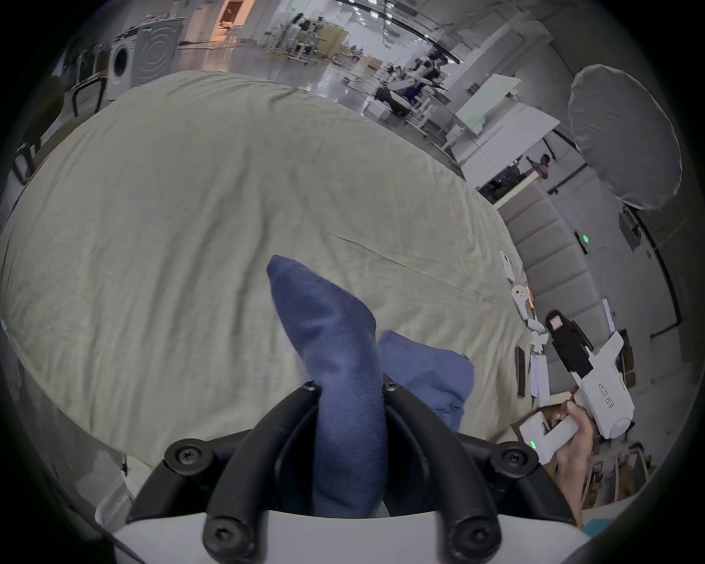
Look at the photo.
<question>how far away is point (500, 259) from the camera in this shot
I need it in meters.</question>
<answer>0.717 m</answer>
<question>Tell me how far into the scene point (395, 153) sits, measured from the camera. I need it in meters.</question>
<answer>0.645 m</answer>
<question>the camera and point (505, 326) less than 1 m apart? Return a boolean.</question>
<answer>true</answer>
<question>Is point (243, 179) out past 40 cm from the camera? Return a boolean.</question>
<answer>false</answer>
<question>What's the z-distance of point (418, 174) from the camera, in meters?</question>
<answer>0.652 m</answer>
